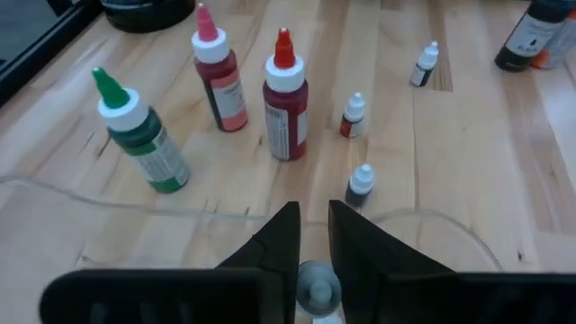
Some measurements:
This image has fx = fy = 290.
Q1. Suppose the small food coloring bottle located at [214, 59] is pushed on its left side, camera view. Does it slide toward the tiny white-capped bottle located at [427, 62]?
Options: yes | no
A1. yes

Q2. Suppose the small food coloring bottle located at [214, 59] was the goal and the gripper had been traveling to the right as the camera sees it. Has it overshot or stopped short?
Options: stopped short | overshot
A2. overshot

